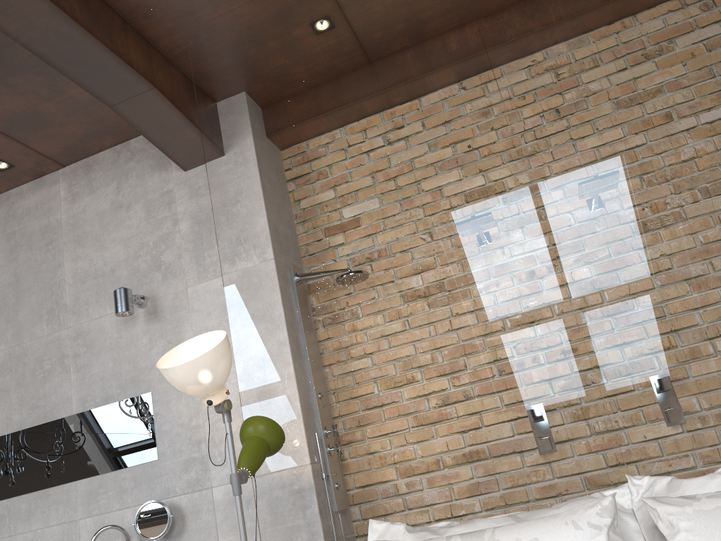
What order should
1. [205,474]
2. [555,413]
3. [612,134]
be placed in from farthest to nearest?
[205,474], [612,134], [555,413]

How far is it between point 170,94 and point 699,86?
8.29 ft

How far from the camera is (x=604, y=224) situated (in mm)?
2348

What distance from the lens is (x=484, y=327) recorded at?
2401mm

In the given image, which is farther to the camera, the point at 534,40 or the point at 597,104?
the point at 534,40

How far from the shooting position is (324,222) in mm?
2743

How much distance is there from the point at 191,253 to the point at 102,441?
3.89ft

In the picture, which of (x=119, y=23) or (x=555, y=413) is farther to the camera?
(x=119, y=23)

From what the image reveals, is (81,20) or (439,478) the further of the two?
(81,20)

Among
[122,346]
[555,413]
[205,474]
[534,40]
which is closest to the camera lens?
[555,413]

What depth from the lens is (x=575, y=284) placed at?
233 centimetres

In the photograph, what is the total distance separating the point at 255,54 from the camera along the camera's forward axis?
3.11 m

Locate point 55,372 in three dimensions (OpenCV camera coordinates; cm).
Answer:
(-186, 62, 382)

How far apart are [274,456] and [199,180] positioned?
193cm

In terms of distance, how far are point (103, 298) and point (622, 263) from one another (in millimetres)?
2986

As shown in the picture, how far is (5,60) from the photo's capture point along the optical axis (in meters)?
3.24

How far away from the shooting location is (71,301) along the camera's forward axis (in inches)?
154

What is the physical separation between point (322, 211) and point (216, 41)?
3.85ft

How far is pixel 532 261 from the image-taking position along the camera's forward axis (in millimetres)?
2402

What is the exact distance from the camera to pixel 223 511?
10.6 feet

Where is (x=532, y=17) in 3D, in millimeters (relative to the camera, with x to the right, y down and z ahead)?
(733, -1075, 2660)

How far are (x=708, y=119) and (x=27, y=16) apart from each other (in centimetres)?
277

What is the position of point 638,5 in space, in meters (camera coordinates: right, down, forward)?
(1.12, -1.07, 2.52)
